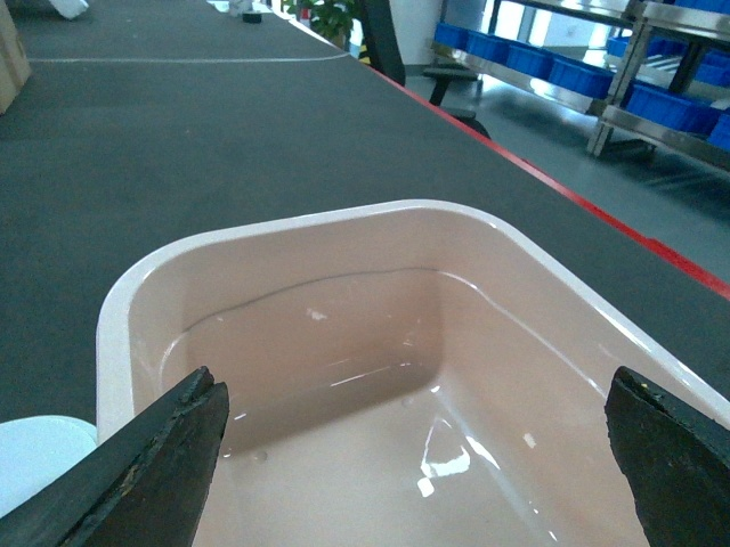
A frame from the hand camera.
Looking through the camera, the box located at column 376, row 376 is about 362 millimetres away.
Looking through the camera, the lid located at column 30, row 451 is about 278 millimetres away.
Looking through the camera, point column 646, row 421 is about 88 millimetres away.
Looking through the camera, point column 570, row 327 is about 251 millimetres away.
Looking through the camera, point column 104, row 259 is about 480 millimetres away.
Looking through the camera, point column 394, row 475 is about 313 millimetres away.
